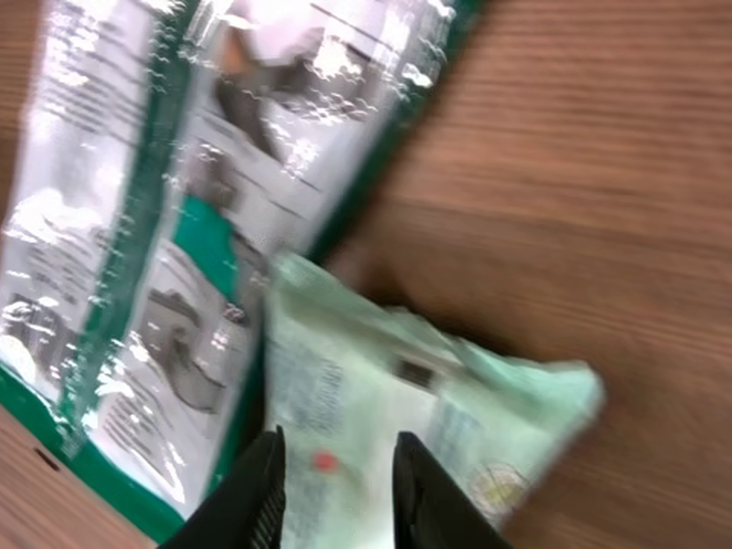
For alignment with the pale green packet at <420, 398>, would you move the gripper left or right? right
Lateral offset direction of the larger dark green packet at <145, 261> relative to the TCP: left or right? left
